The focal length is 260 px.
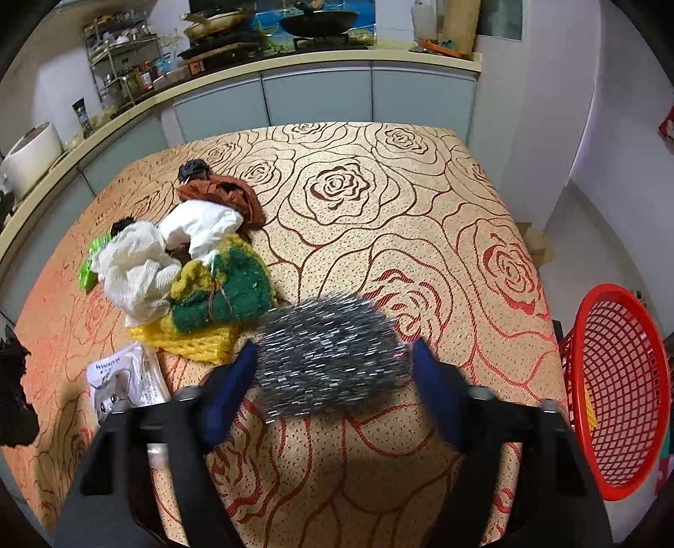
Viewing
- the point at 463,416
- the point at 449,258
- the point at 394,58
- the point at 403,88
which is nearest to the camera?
the point at 463,416

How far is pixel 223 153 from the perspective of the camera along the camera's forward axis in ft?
1.040

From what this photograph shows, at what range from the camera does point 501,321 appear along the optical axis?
0.136 metres

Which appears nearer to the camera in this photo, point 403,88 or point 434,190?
point 434,190

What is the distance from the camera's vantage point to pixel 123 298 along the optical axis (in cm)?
9.7

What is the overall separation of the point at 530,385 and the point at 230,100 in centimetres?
101.7

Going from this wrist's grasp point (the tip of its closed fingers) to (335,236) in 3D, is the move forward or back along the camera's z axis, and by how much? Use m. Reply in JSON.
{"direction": "forward", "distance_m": 0.061}

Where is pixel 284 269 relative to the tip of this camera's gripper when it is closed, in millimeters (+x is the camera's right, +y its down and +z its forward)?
(-35, -42, 45)

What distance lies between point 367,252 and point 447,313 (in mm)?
69

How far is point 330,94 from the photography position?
71.0 cm

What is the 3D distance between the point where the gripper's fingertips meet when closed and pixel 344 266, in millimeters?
61

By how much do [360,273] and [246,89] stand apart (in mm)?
870

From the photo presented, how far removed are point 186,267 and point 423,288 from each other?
13.9cm

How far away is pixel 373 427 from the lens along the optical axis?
0.109 meters

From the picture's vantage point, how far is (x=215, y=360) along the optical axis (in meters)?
0.123

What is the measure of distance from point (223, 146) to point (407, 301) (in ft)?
1.171

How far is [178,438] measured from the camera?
0.050m

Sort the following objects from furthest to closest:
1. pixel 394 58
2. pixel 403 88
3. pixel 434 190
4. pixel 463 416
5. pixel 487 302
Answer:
pixel 403 88 > pixel 394 58 > pixel 434 190 > pixel 487 302 > pixel 463 416

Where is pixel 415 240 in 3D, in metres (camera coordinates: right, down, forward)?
(0.059, -0.027, 0.182)

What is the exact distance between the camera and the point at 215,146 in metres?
0.340

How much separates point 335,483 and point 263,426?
0.046 meters

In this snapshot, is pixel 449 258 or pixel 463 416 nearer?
pixel 463 416

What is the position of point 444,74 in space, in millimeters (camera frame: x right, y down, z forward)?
(369, -683, 618)

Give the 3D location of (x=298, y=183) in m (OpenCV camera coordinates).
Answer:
(-0.035, -0.091, 0.240)

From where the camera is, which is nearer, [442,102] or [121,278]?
[121,278]

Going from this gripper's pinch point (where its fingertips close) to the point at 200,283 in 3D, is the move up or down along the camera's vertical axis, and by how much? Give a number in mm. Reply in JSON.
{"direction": "up", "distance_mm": 33}

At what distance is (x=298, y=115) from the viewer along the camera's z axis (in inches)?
30.16
